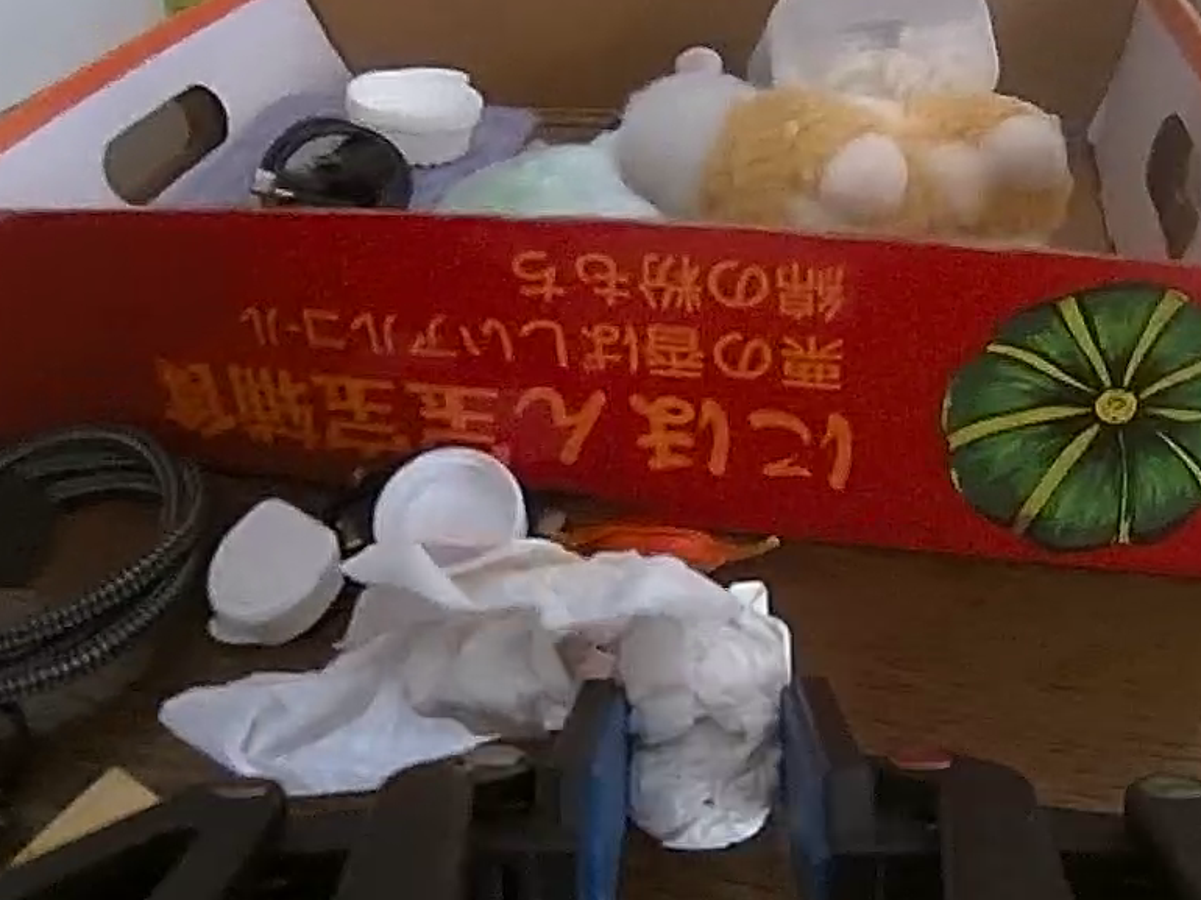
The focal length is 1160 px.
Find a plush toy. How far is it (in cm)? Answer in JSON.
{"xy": [713, 148], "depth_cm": 27.8}
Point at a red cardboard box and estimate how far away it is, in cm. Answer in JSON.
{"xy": [1103, 401], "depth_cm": 19.9}
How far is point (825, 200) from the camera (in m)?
0.260
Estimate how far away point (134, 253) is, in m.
0.221
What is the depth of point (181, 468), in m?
0.239
